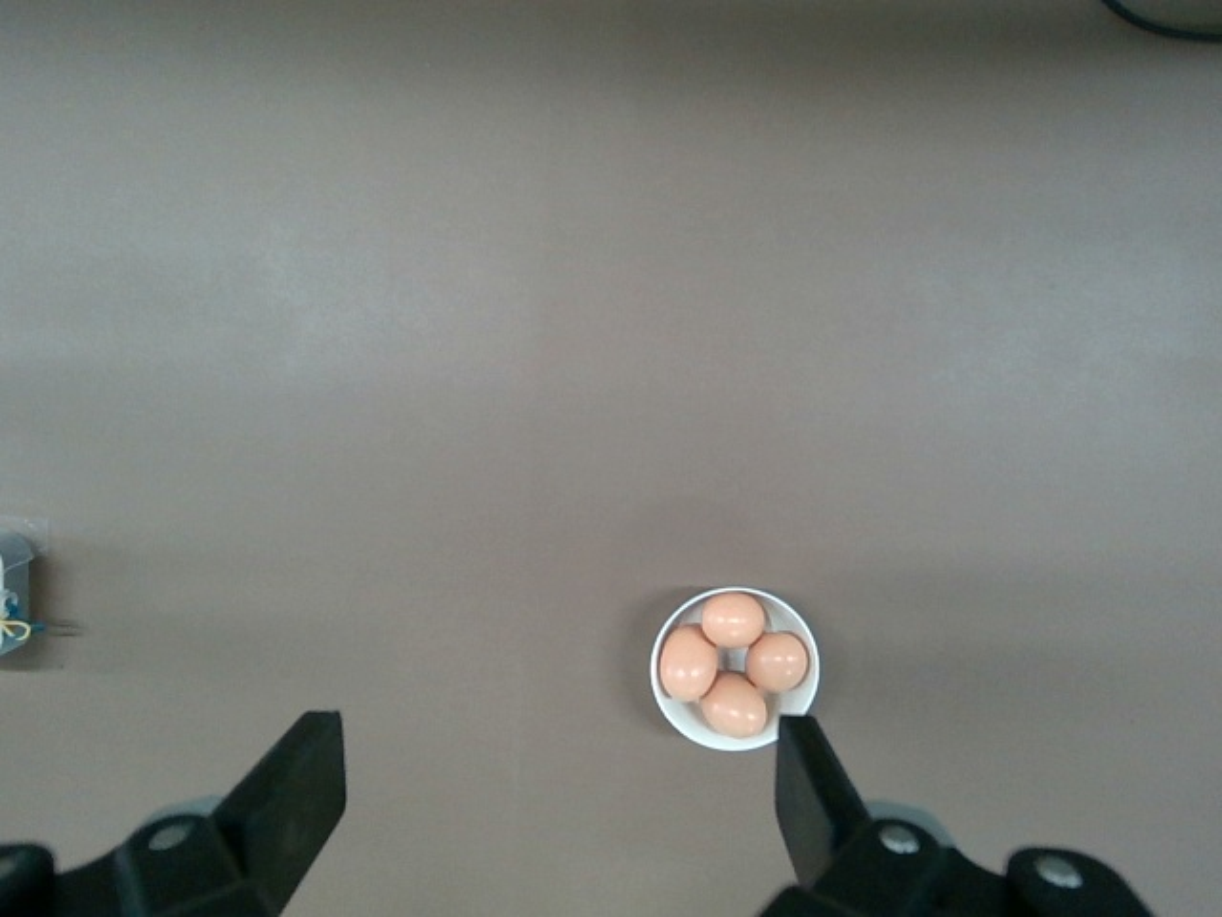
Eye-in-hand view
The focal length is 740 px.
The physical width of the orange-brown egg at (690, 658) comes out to 4.0 centimeters.
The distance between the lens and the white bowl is 52.8 centimeters.
